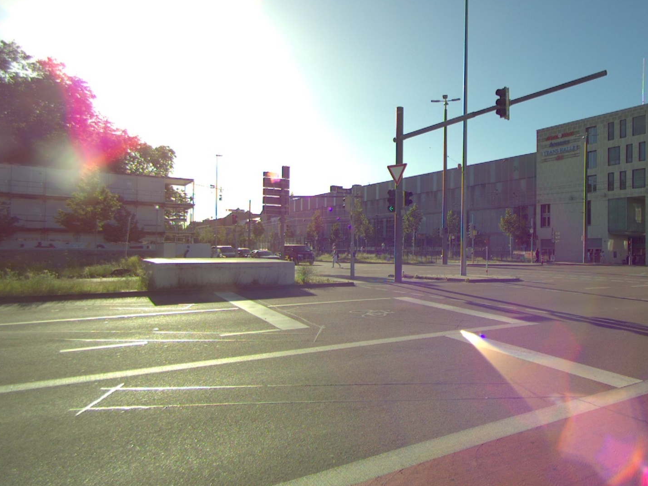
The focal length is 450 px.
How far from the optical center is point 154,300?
34.0 ft

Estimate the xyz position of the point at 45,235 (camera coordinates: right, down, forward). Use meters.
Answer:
(-25.15, -0.72, 43.63)

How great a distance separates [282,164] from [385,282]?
2128cm

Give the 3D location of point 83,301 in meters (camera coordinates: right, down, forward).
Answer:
(-5.09, 1.21, 10.19)

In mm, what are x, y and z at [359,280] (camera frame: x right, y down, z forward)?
(1223, 1210, 14958)

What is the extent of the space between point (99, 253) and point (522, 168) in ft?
219

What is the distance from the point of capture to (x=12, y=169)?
42.6 metres

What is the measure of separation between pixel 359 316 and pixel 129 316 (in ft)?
13.6

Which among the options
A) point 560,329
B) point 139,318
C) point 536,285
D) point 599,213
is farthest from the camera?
point 599,213

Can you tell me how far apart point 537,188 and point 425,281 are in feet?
211

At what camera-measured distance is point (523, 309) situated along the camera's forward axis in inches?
366

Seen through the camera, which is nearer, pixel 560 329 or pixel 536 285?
pixel 560 329

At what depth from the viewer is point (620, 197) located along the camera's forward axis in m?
59.2

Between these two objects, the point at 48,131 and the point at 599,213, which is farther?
the point at 599,213

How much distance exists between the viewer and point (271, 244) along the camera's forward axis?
76654 millimetres

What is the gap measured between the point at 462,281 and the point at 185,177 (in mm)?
40656

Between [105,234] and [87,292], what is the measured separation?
33557 millimetres

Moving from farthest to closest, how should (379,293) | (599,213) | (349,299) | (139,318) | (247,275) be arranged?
(599,213) → (247,275) → (379,293) → (349,299) → (139,318)

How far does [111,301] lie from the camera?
1001 cm

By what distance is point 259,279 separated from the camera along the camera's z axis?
13.5 m

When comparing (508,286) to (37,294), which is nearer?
(37,294)

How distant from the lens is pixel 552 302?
1036cm

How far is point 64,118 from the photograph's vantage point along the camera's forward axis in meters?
50.0
